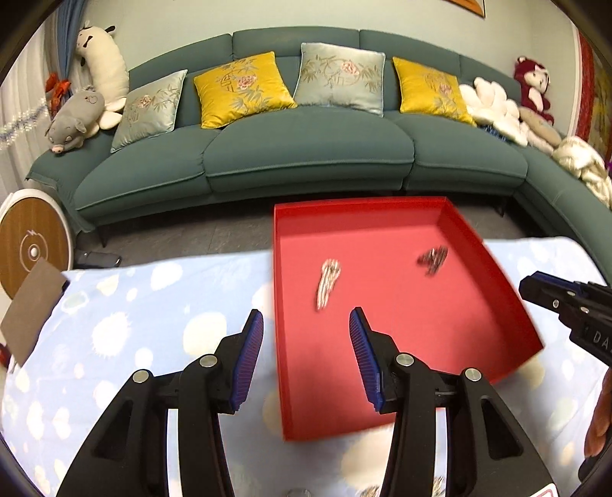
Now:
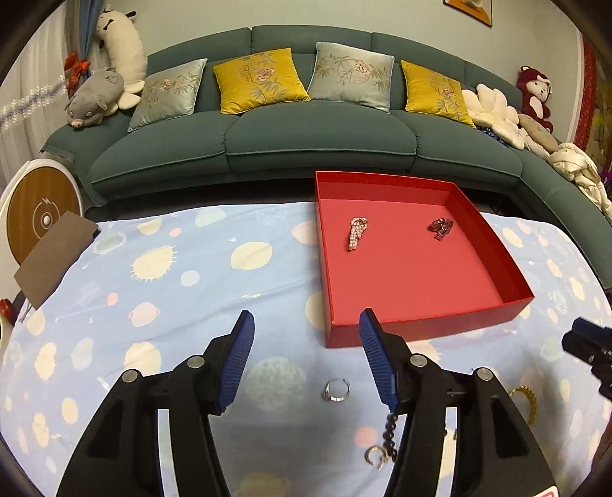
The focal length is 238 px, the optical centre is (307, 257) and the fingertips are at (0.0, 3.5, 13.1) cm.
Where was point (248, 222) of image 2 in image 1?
[205, 284]
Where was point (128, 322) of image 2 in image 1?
[93, 400]
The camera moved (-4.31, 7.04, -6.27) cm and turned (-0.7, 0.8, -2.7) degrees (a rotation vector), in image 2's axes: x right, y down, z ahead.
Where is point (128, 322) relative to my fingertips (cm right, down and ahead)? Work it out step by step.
Match in image 1: (93, 400)
Lens distortion: too large to triangulate
Depth ~ 20.1 cm
Right of the camera ~ -19.9 cm
Down from the camera ~ 7.2 cm
From the fingertips = (right, down, depth) - fingertips = (-19.9, 7.2, 20.1) - (0.0, 3.5, 13.1) = (-19.9, 3.7, 7.0) cm
Between the fingers? no
